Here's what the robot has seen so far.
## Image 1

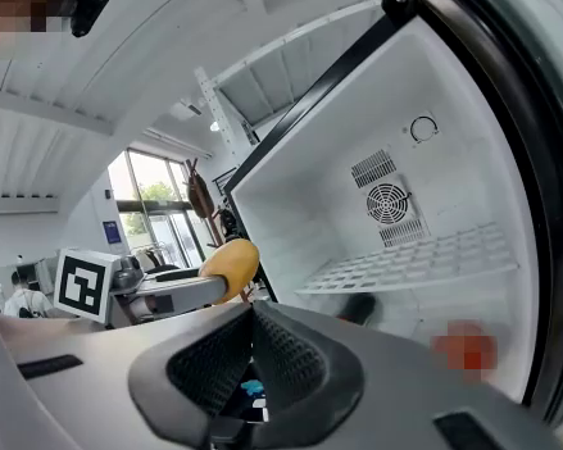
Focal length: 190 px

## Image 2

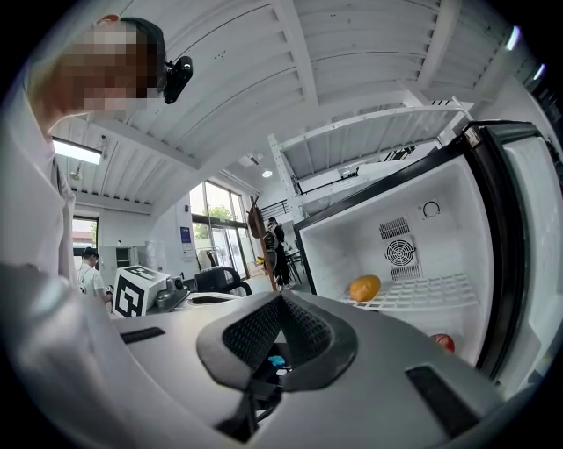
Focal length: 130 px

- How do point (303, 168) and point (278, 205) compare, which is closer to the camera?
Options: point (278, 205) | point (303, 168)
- point (303, 168)
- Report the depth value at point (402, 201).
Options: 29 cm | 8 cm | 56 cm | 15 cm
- 29 cm
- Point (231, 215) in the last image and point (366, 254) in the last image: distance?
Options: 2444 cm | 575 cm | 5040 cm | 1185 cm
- 575 cm
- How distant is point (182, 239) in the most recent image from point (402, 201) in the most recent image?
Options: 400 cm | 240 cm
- 400 cm
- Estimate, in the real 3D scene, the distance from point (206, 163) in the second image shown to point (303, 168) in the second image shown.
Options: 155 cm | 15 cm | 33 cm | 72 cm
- 155 cm
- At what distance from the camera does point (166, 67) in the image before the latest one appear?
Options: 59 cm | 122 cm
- 122 cm
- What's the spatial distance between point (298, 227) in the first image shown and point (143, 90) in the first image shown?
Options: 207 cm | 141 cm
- 207 cm
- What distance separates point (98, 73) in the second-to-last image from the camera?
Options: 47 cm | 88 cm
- 88 cm
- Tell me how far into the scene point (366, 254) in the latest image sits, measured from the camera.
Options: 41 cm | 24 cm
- 41 cm
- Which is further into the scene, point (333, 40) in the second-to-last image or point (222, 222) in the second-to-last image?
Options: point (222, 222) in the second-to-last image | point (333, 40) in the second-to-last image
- point (222, 222) in the second-to-last image
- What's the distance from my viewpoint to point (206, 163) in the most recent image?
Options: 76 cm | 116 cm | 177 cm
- 177 cm
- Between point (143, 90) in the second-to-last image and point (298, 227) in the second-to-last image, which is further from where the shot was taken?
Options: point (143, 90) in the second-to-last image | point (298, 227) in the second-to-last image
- point (143, 90) in the second-to-last image
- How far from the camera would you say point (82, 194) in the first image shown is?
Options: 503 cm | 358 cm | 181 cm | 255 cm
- 181 cm
